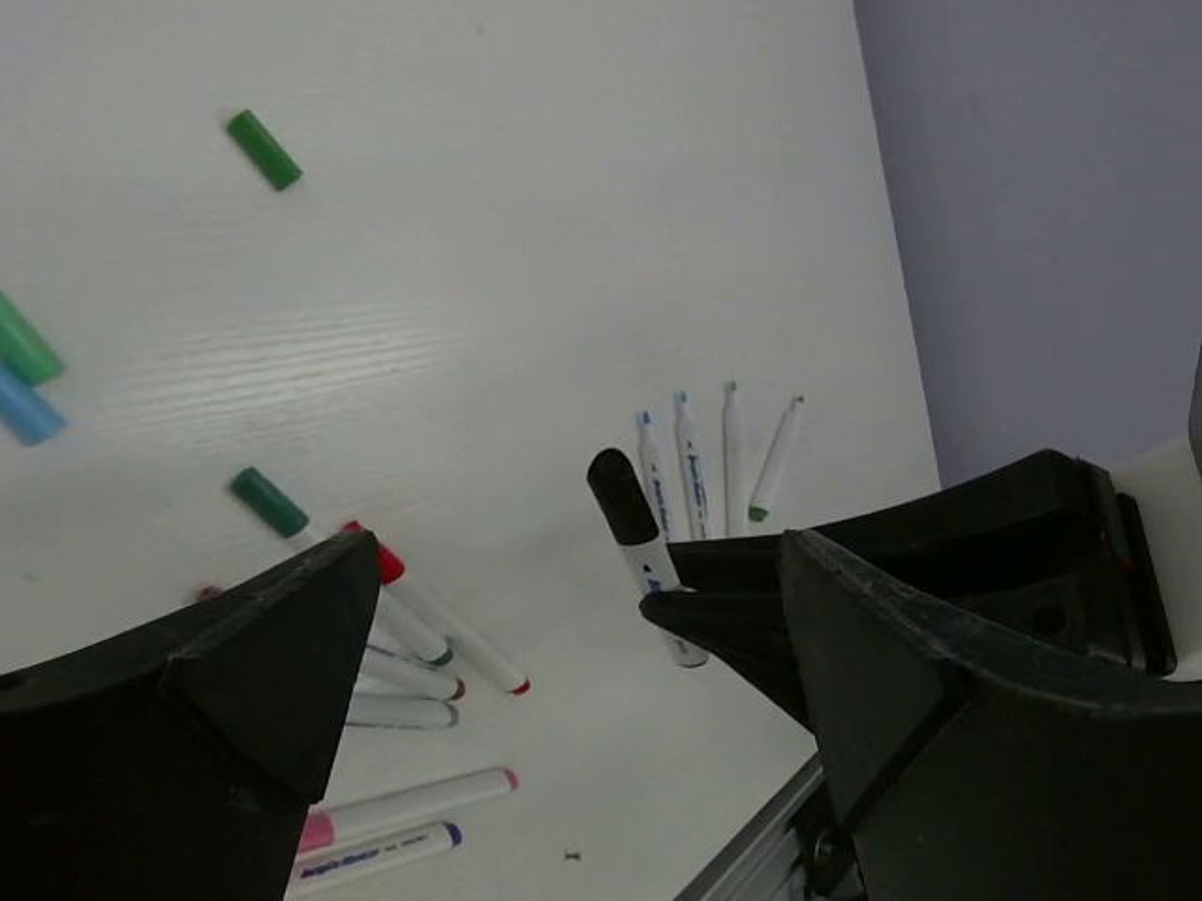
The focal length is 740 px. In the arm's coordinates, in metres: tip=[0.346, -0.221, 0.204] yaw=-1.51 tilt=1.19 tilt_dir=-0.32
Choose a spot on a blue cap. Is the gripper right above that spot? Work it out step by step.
Blue cap: at (30, 417)
Going straight down, the gripper lands at: (265, 558)
Offset right in the image: about -0.078 m
Offset up in the image: about 0.045 m
Image right, in the arm's axes = (cos(yaw), sin(yaw)) = (cos(-1.51), sin(-1.51)) = (0.061, -0.998)
Image up, in the arm's axes = (-sin(yaw), cos(yaw)) = (0.998, 0.061)
Move = offset right * image right + offset up * image up = -0.078 * (0.061, -0.998) + 0.045 * (0.998, 0.061) = (0.040, 0.081) m
Target = tip + move = (0.346, -0.221) + (0.040, 0.081) = (0.386, -0.140) m
Length of the move = sqrt(0.040^2 + 0.081^2) = 0.090 m
Lined up (within 0.02 m)? 0.090 >= 0.02, so no
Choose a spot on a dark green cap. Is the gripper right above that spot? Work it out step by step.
Dark green cap: at (248, 132)
Going straight down, the gripper lands at: (265, 558)
Offset right in the image: about -0.021 m
Offset up in the image: about 0.167 m
Image right, in the arm's axes = (cos(yaw), sin(yaw)) = (cos(-1.51), sin(-1.51)) = (0.061, -0.998)
Image up, in the arm's axes = (-sin(yaw), cos(yaw)) = (0.998, 0.061)
Move = offset right * image right + offset up * image up = -0.021 * (0.061, -0.998) + 0.167 * (0.998, 0.061) = (0.165, 0.031) m
Target = tip + move = (0.346, -0.221) + (0.165, 0.031) = (0.511, -0.190) m
Length of the move = sqrt(0.165^2 + 0.031^2) = 0.168 m
Lined up (within 0.02 m)? 0.168 >= 0.02, so no
